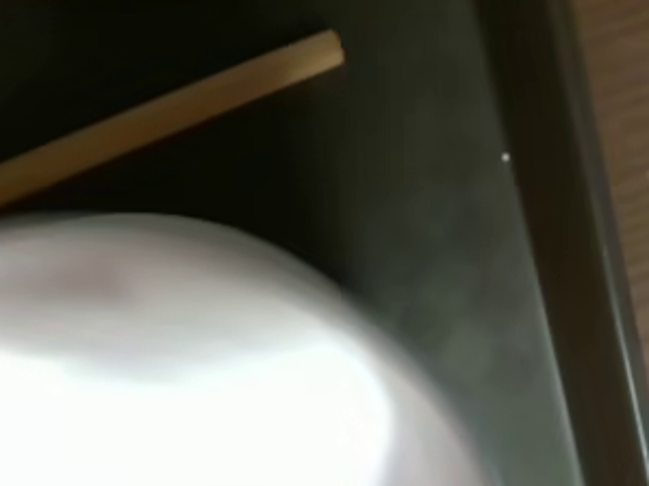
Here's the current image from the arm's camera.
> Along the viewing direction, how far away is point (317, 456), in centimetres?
~15cm
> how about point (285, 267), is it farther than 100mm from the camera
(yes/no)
yes
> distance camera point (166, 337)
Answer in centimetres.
~14cm
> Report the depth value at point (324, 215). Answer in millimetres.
~158mm
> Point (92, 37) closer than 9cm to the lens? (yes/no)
no
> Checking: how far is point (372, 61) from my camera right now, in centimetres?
~16cm
